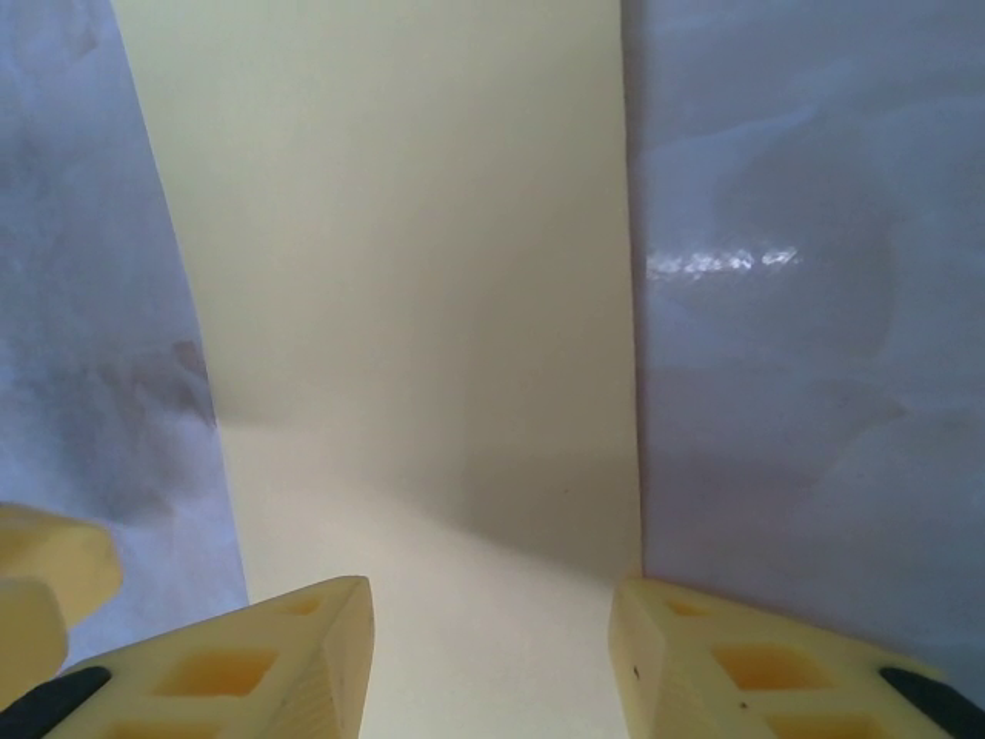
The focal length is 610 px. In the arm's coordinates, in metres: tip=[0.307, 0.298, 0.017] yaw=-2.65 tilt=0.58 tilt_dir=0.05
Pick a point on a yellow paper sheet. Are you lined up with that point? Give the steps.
Yellow paper sheet: at (394, 173)
Where the gripper would land: (524, 577)
Error right in the picture ≈ -0.023 m
Error up in the picture ≈ 0.066 m
Picture right, in the arm's axes = (cos(yaw), sin(yaw)) = (cos(-2.65), sin(-2.65)) = (-0.882, -0.472)
Picture up, in the arm's axes = (-sin(yaw), cos(yaw)) = (0.472, -0.882)
Move = error right * picture right + error up * picture up = -0.023 * (-0.882, -0.472) + 0.066 * (0.472, -0.882) = (0.051, -0.047) m
Target = tip + move = (0.307, 0.298) + (0.051, -0.047) = (0.358, 0.251) m
Length of the move = sqrt(0.051^2 + (-0.047)^2) = 0.069 m
Lined up (within 0.02 m)? 0.069 >= 0.02, so no
